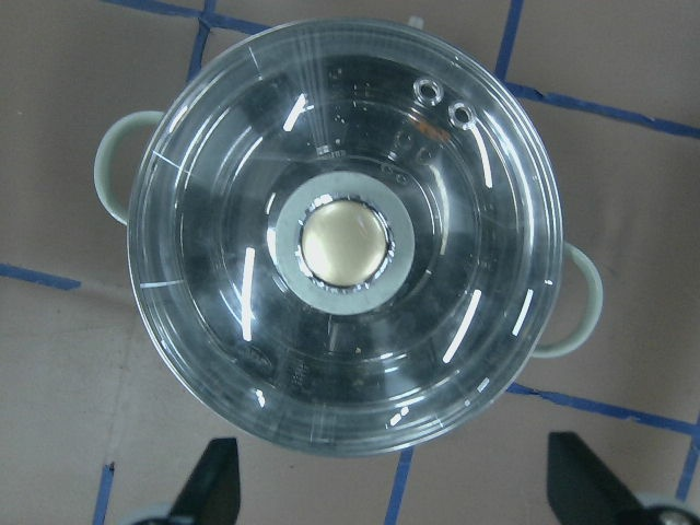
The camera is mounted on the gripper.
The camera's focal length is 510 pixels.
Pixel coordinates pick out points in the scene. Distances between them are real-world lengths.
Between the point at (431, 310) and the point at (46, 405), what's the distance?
roughly 339 millimeters
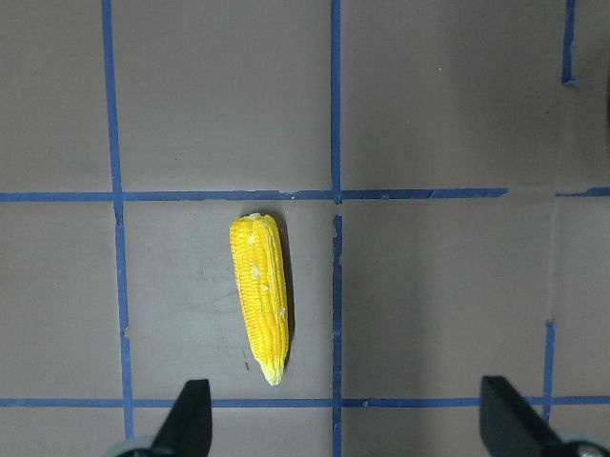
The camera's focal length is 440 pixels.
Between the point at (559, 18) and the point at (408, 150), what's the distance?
roughly 206 millimeters
